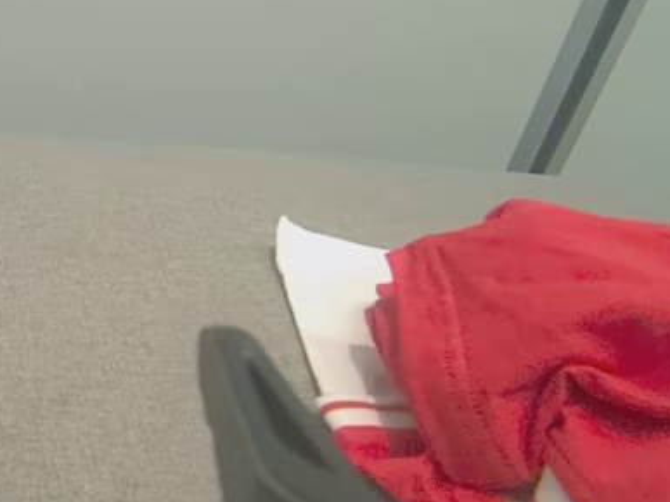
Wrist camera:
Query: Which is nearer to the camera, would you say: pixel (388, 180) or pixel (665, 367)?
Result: pixel (665, 367)
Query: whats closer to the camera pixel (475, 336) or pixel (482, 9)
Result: pixel (475, 336)
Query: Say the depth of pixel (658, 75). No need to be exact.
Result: about 99 cm
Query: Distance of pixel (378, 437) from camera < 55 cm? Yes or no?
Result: yes
